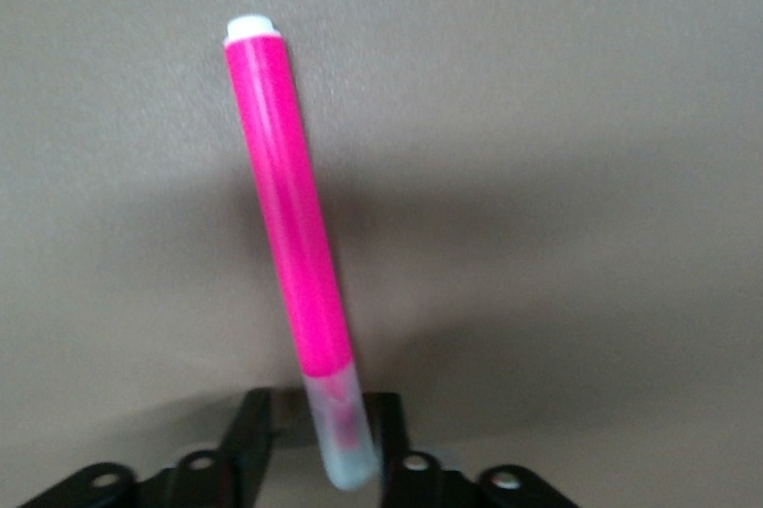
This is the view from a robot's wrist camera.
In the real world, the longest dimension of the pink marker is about 5.0 in.
